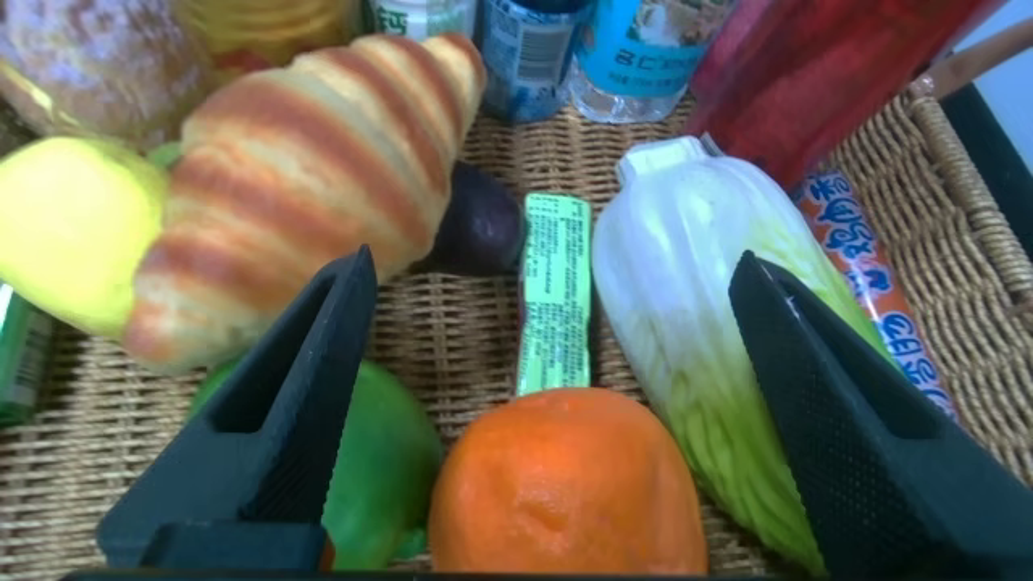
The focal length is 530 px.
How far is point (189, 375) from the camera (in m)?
0.201
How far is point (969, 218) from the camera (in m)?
0.210
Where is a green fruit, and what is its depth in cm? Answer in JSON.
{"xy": [393, 452], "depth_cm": 14.0}
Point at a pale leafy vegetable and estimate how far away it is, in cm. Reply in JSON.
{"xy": [701, 208], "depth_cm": 17.6}
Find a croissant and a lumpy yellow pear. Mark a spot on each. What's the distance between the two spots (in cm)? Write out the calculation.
Croissant: at (325, 139), depth ≈ 14.0 cm
Lumpy yellow pear: at (81, 188), depth ≈ 16.0 cm
Difference across the image ≈ 8.3 cm
Depth difference = 16.0 - 14.0 = 2.0 cm
Total distance = sqrt(difference across the image^2 + depth difference^2) = sqrt(8.3^2 + 2.0^2) = 8.5 cm
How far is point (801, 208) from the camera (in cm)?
24.9
